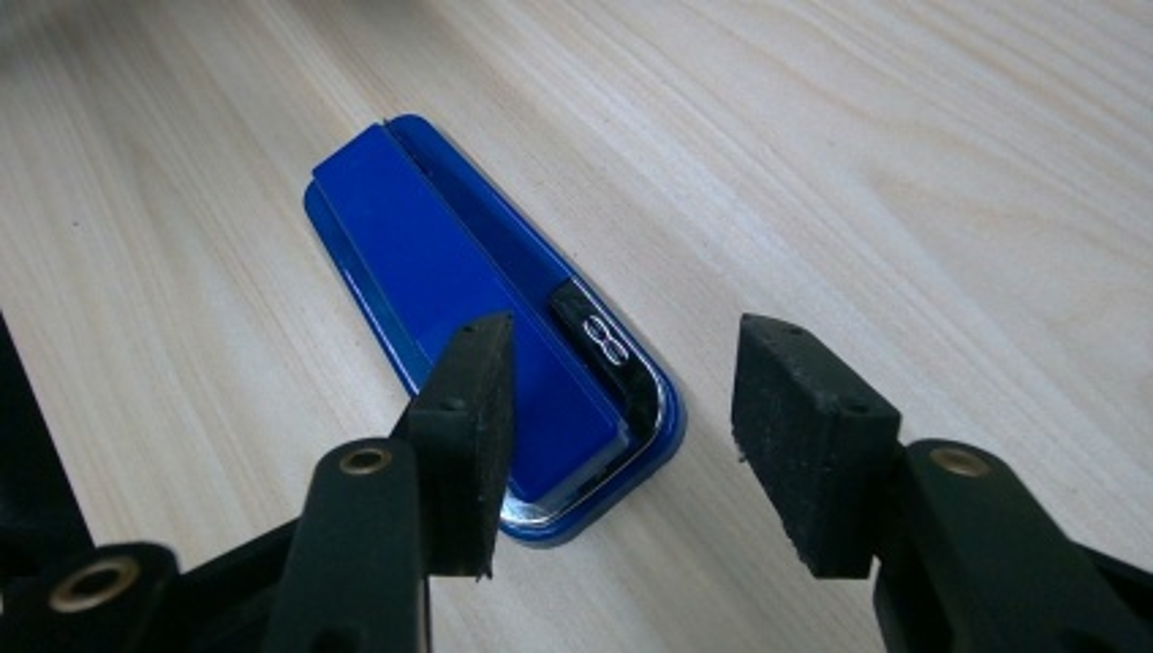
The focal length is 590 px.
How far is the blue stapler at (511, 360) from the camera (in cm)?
16.4
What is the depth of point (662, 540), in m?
0.148
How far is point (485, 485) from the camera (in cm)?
7.5
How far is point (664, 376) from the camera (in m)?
0.152
